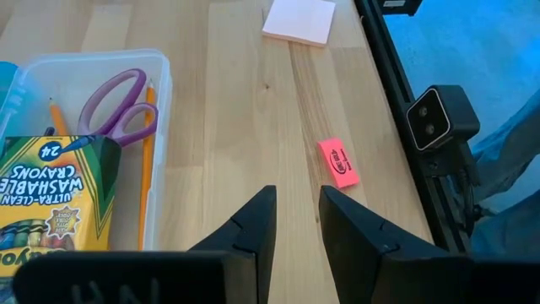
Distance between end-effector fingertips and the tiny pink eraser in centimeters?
around 14.9 cm
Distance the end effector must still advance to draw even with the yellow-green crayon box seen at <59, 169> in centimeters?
around 7.9 cm
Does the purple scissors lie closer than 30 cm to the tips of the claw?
yes
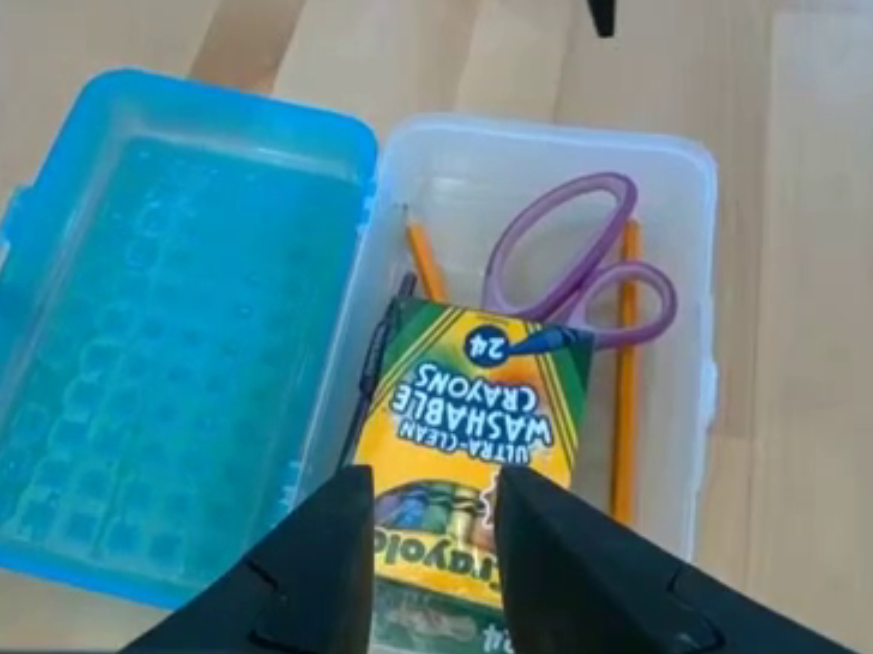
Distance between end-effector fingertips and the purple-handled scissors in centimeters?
around 21.6 cm
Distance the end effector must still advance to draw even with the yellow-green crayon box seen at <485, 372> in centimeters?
around 15.0 cm
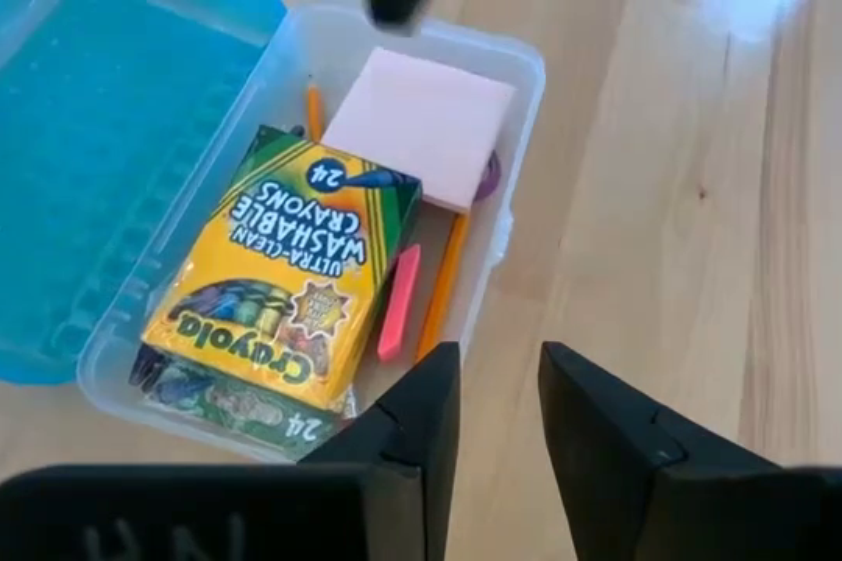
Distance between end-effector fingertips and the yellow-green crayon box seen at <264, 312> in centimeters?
around 10.4 cm
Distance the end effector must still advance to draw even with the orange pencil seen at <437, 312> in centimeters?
around 10.9 cm
